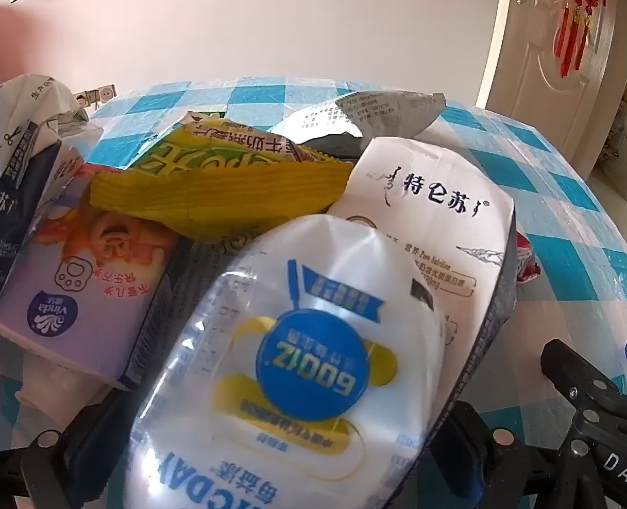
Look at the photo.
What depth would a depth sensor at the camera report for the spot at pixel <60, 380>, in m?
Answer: Approx. 0.079 metres.
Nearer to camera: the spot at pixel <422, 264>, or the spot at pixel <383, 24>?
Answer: The spot at pixel <422, 264>.
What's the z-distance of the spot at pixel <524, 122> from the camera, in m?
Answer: Approx. 0.922 metres.
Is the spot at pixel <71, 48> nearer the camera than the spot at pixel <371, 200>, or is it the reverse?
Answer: The spot at pixel <371, 200>.
